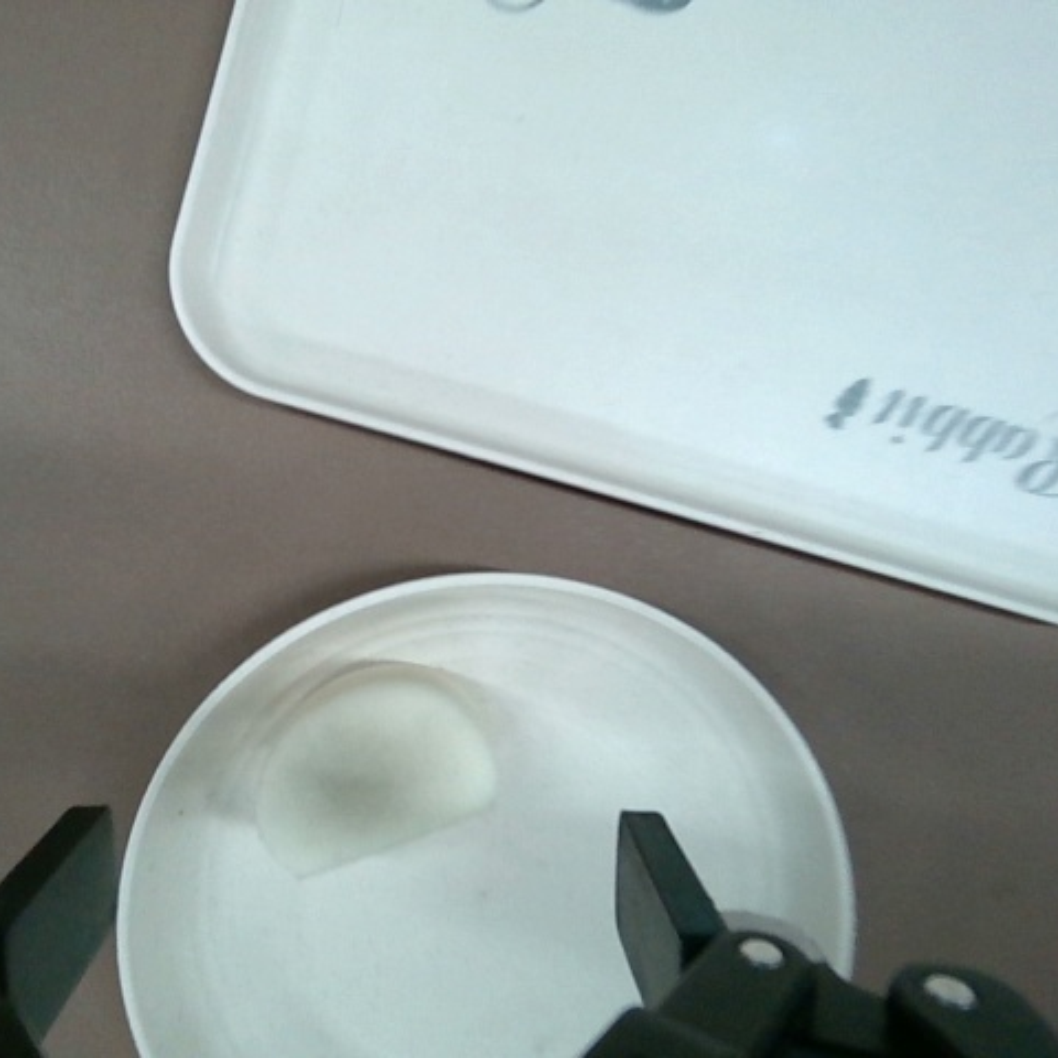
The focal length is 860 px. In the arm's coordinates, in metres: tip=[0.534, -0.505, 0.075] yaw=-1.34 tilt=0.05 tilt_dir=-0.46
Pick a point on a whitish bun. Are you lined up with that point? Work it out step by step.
Whitish bun: at (369, 772)
Spot straight below the gripper: (372, 760)
Gap right in the picture ≈ -0.001 m
Gap up in the picture ≈ -0.003 m
Picture right, in the arm's axes = (cos(yaw), sin(yaw)) = (cos(-1.34), sin(-1.34)) = (0.229, -0.973)
Picture up, in the arm's axes = (-sin(yaw), cos(yaw)) = (0.973, 0.229)
Move = gap right * picture right + gap up * picture up = -0.001 * (0.229, -0.973) + (-0.003) * (0.973, 0.229) = (-0.003, 0.000) m
Goal = tip + move = (0.534, -0.505) + (-0.003, 0.000) = (0.531, -0.505) m
Length of the move = sqrt((-0.003)^2 + 0.000^2) = 0.003 m
Lined up (within 0.02 m)? 0.003 < 0.02, so yes
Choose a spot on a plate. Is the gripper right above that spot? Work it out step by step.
Plate: at (589, 926)
Spot straight below the gripper: (372, 760)
Gap right in the picture ≈ 0.061 m
Gap up in the picture ≈ -0.055 m
Picture right, in the arm's axes = (cos(yaw), sin(yaw)) = (cos(-1.34), sin(-1.34)) = (0.229, -0.973)
Picture up, in the arm's axes = (-sin(yaw), cos(yaw)) = (0.973, 0.229)
Move = gap right * picture right + gap up * picture up = 0.061 * (0.229, -0.973) + (-0.055) * (0.973, 0.229) = (-0.040, -0.072) m
Goal = tip + move = (0.534, -0.505) + (-0.040, -0.072) = (0.494, -0.577) m
Length of the move = sqrt((-0.040)^2 + (-0.072)^2) = 0.082 m
Lined up (within 0.02 m)? 0.082 >= 0.02, so no
